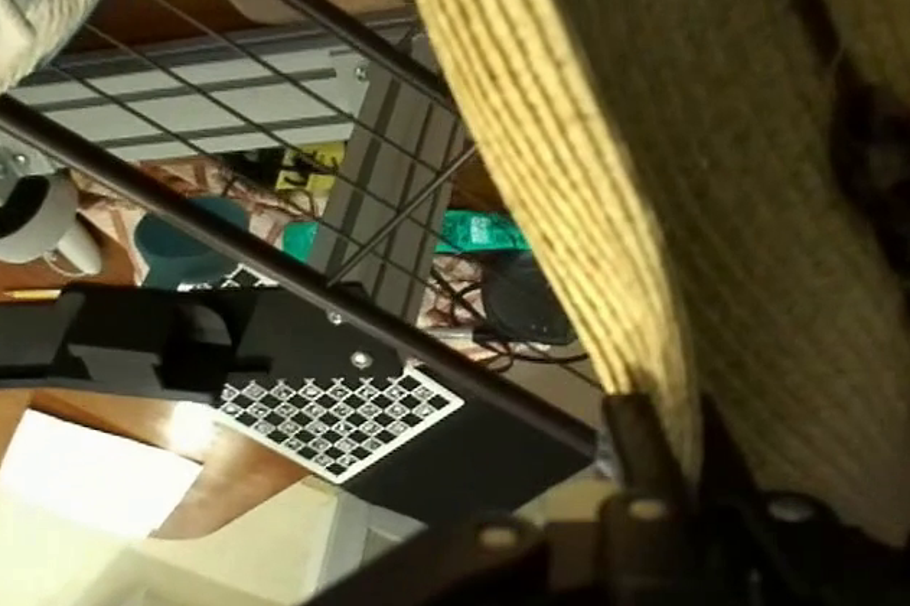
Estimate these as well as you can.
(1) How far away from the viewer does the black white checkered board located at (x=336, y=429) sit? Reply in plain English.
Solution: The estimated depth of the black white checkered board located at (x=336, y=429) from the camera is 1.136 m.
